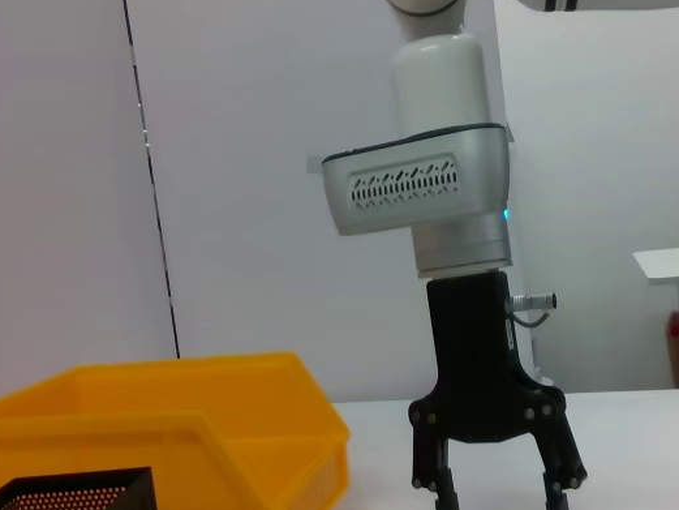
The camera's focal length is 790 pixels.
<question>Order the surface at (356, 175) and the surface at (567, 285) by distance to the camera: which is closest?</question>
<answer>The surface at (356, 175).</answer>
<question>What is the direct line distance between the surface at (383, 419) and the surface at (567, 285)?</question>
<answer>Approx. 68.7 inches.</answer>
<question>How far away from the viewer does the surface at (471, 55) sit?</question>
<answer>Approx. 17.6 inches.</answer>
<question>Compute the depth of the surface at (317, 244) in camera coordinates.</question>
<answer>Approx. 33.4 inches.</answer>
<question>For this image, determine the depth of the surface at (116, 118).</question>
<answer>Approx. 33.0 inches.</answer>
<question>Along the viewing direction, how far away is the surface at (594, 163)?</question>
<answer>Approx. 91.1 inches.</answer>
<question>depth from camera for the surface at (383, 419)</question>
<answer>Approx. 30.1 inches.</answer>
